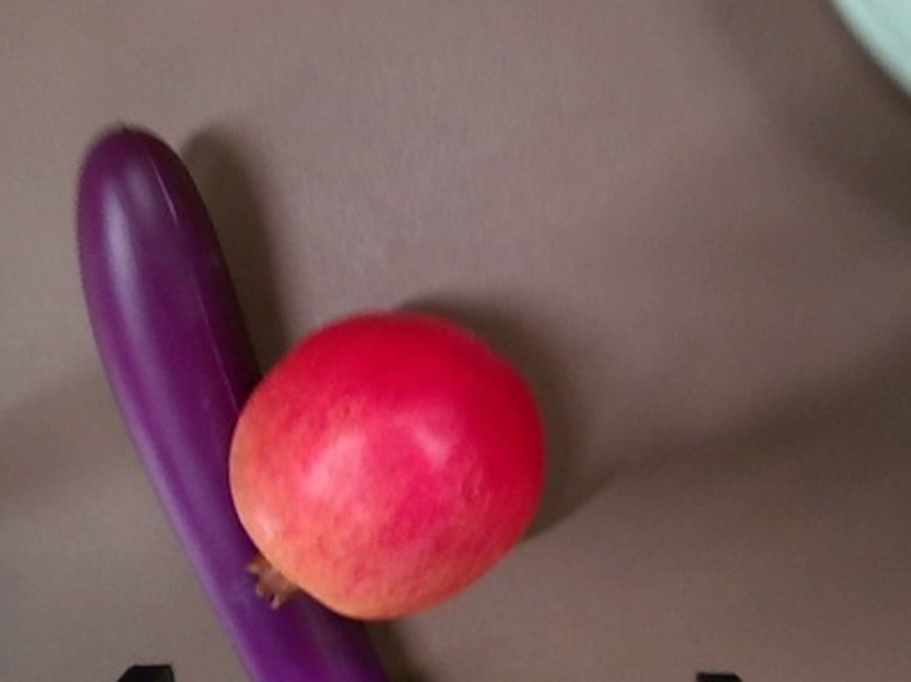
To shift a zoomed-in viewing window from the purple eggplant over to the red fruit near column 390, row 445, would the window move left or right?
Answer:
right
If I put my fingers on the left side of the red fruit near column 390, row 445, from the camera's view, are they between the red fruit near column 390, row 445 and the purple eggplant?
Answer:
yes
